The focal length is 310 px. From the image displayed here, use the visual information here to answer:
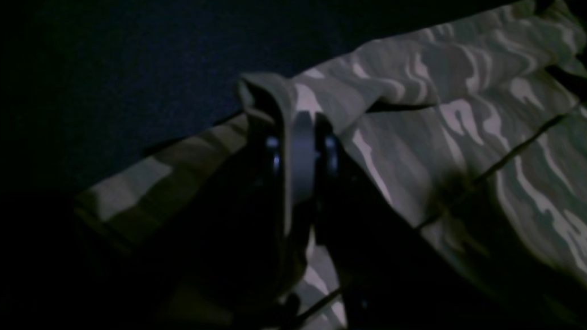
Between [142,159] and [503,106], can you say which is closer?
[142,159]

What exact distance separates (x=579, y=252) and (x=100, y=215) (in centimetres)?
33.8

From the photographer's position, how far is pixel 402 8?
0.264 m

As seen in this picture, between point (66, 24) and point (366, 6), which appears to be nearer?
point (66, 24)

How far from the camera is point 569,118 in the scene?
0.928ft

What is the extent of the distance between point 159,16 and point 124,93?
0.058 metres

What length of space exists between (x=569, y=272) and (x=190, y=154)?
0.287 meters

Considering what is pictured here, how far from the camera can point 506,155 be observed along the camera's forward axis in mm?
239

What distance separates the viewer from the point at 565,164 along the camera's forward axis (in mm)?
262

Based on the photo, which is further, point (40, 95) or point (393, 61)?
point (393, 61)

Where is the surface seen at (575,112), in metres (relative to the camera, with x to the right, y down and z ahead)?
(0.274, -0.050, 0.290)

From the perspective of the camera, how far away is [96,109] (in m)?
0.170

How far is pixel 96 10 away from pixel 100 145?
3.38 inches

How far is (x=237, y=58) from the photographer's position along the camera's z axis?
205mm

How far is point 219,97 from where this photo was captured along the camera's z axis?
194mm

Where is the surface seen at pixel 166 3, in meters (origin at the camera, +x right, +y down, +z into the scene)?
(-0.083, -0.106, 0.199)

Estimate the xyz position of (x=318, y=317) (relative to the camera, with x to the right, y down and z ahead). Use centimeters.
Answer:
(1.4, 8.2, 16.7)

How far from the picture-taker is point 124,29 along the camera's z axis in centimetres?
18.6

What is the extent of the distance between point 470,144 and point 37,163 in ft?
0.897

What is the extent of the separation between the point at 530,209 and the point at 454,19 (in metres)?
0.177

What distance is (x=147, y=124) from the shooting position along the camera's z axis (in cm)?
17.6
